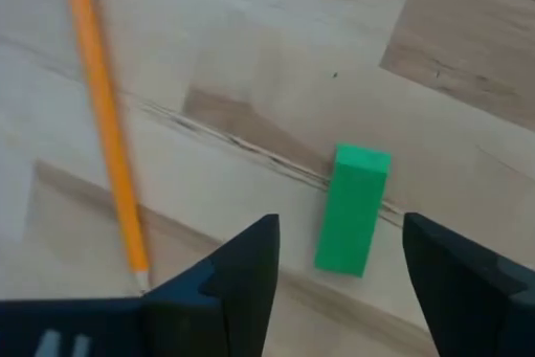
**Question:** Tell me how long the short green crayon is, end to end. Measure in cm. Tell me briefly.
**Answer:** Roughly 5.1 cm at its longest.

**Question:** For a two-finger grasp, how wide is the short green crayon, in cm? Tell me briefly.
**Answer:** About 2.0 cm across.

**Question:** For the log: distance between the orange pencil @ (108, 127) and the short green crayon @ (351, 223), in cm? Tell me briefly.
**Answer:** roughly 10.3 cm

